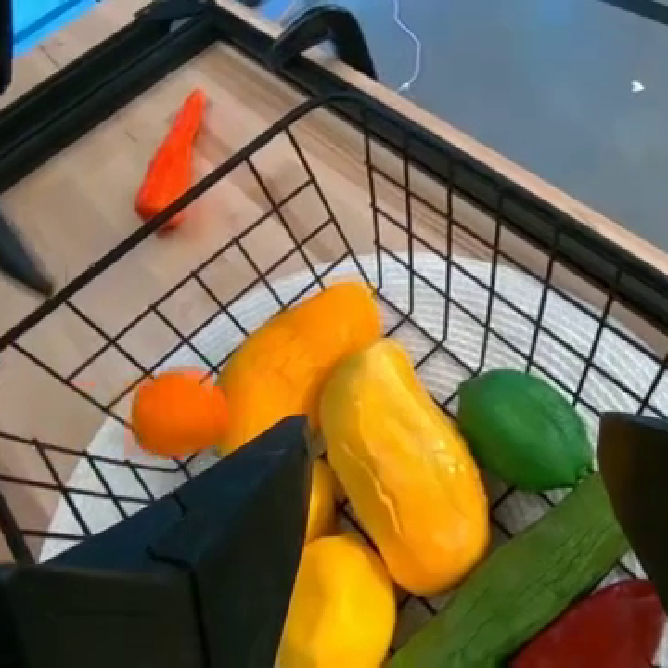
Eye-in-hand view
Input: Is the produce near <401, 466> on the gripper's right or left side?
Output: left
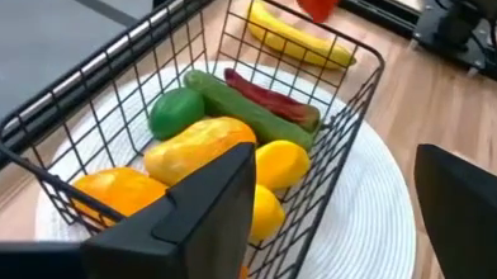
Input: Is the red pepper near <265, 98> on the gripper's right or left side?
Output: left
